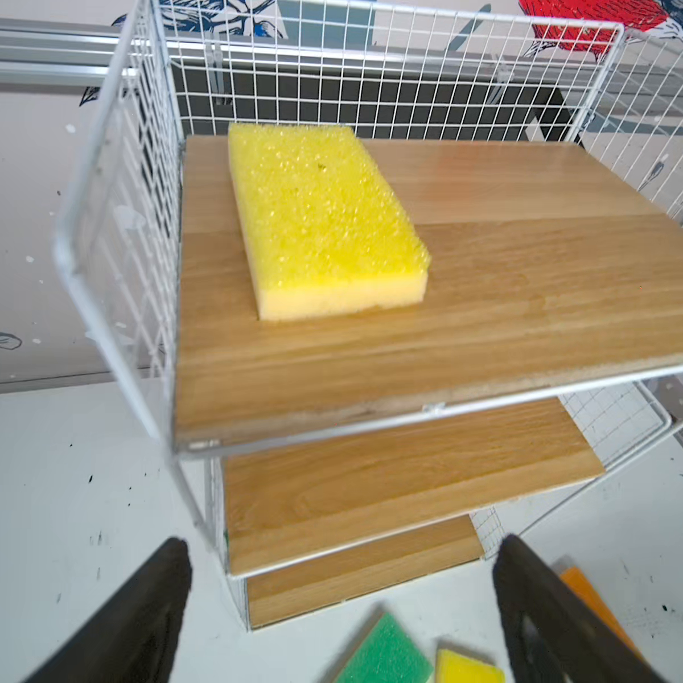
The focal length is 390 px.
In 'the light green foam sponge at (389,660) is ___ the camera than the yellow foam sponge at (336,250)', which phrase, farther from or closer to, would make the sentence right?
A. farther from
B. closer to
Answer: A
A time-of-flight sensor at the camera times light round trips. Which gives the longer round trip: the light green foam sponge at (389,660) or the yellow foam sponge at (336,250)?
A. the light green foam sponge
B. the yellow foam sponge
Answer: A
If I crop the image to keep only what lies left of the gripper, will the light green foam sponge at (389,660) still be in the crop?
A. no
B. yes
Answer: A
